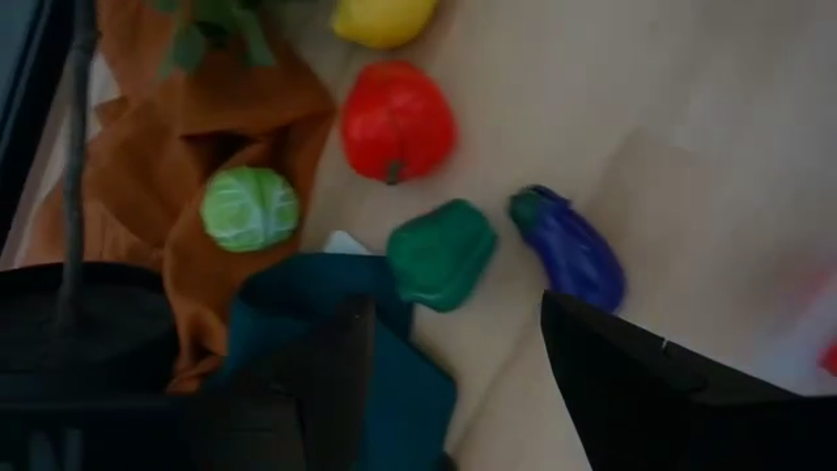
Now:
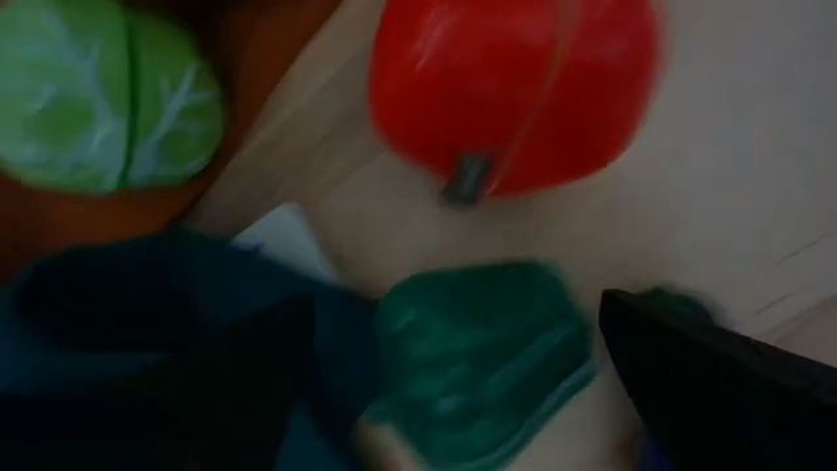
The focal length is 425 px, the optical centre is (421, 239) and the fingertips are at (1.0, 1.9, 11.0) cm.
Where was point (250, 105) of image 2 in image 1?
[306, 189]
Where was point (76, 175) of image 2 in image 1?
[248, 238]
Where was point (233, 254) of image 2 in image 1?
[322, 256]
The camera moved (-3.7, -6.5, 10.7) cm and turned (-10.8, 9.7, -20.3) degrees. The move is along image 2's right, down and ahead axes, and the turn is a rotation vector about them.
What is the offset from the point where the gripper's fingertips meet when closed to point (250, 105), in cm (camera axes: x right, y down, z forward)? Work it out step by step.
Match in image 1: (306, 189)
Lens distortion: small
Corrected for the turn = (306, 189) rotated by (10.8, -9.7, 20.3) degrees = (260, 45)
Parallax in y = 45 − 105 = -60 px
Pixels from centre = 45 − 239 = -194 px
Depth = (focal length × move down − pixels from centre × move ahead) ÷ parallax = (425 × (-6.5) − (-194) × 10.7) ÷ (-60) = (-2762.5 − (-2075.8)) ÷ (-60) = -686.7 ÷ (-60) = 11.4 cm
Right of the camera = (x − centre x) × depth ÷ focal length = (250 − 421) × 11.4 ÷ 425 = -4.6 cm
Down from the camera = (y − centre y) × depth ÷ focal length = (105 − 239) × 11.4 ÷ 425 = -3.6 cm
Offset = (right, down, depth) − fingertips = (-4.6, -3.6, 11.4) − (1.0, 1.9, 11.0) = (-5.6, -5.5, 0.4) cm
Between the fingers? no
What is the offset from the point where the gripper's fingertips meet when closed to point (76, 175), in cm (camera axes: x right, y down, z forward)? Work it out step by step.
Match in image 1: (248, 238)
Lens distortion: small
Corrected for the turn = (248, 238) rotated by (10.8, -9.7, 20.3) degrees = (179, 73)
Parallax in x = 179 − 76 = 103 px
Pixels from centre = 179 − 421 = -242 px
Depth = (focal length × move right − pixels from centre × move ahead) ÷ parallax = (425 × (-3.7) − (-242) × 10.7) ÷ 103 = (-1572.5 − (-2589.4)) ÷ 103 = 1016.9 ÷ 103 = 9.9 cm
Right of the camera ≈ -8.2 cm
Down from the camera ≈ -1.5 cm
Offset = (right, down, depth) − fingertips = (-8.2, -1.5, 9.9) − (1.0, 1.9, 11.0) = (-9.2, -3.4, -1.1) cm
Between the fingers? no
